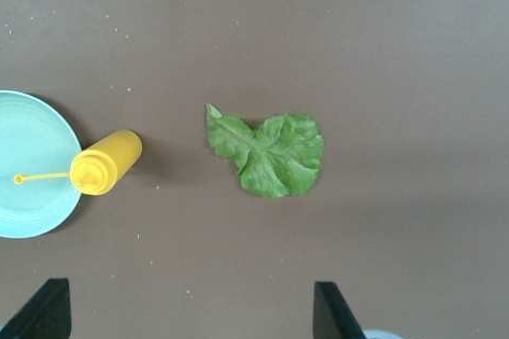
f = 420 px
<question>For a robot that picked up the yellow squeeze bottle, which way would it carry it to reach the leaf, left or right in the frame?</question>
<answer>Right.</answer>
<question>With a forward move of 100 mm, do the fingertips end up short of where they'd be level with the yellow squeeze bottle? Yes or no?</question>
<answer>Yes.</answer>
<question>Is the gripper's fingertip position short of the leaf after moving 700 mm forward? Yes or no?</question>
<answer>No.</answer>
